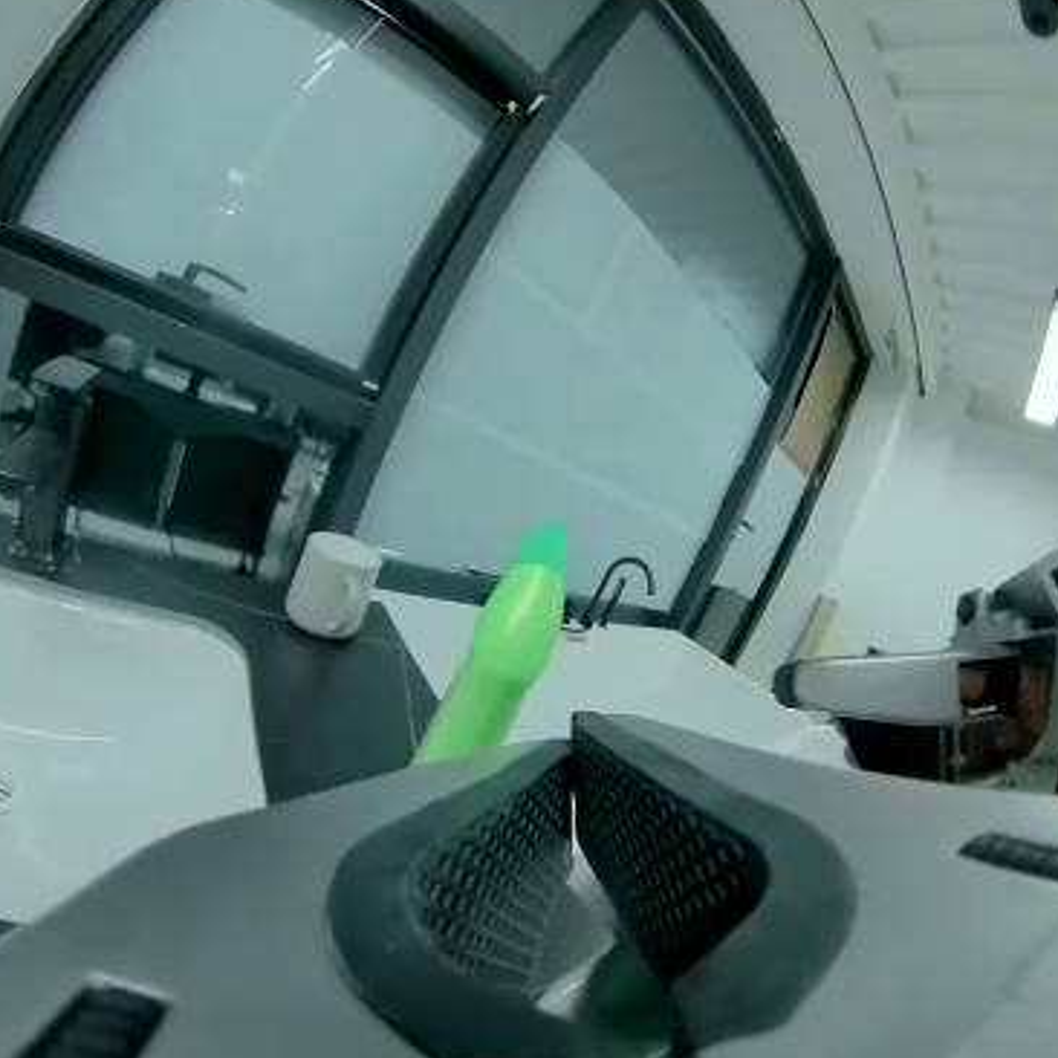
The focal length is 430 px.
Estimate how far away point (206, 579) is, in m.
0.383
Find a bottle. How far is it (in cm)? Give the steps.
Location: (495, 674)
Opposite edges: (471, 635), (545, 669)
Span in the image = sqrt((545 - 471)^2 + (669 - 635)^2) = 81 px
Physical span ≈ 3.9 cm
Depth = focal length * physical span / span in the image = 430 * 3.9 / 81 = 20.7 cm
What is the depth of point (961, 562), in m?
2.372
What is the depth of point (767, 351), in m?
1.812
